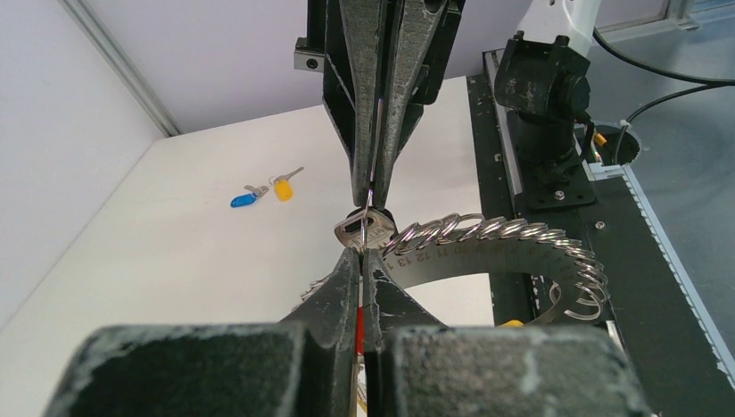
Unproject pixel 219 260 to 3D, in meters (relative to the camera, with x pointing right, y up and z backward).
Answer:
(-0.207, -0.073, -0.538)

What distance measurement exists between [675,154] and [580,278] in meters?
0.40

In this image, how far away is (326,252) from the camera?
0.49 meters

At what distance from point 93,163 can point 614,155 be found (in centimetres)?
87.0

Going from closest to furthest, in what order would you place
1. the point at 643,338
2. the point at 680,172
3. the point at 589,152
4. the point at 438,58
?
the point at 438,58, the point at 643,338, the point at 680,172, the point at 589,152

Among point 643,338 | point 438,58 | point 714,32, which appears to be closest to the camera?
point 438,58

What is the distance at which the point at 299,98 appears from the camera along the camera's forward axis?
0.83m

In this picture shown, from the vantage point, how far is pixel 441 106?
650 mm

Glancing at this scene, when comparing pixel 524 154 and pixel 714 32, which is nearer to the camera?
pixel 524 154

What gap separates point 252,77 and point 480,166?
1.742 feet

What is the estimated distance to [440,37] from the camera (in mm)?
181

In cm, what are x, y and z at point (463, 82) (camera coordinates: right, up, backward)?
(17.1, 22.4, -68.6)

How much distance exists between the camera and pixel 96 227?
696 mm

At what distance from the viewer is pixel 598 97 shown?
0.55 metres

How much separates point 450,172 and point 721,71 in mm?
379

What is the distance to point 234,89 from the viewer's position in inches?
32.91

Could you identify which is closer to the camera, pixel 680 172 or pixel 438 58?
pixel 438 58

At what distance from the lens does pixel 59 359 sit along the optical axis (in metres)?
0.50

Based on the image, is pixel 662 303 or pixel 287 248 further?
pixel 287 248

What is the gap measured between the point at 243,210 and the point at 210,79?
1.259 feet

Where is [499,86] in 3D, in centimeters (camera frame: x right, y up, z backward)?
(14.4, 13.3, -41.8)

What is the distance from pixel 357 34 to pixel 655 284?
1.143ft

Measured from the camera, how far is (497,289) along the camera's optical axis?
0.39 m
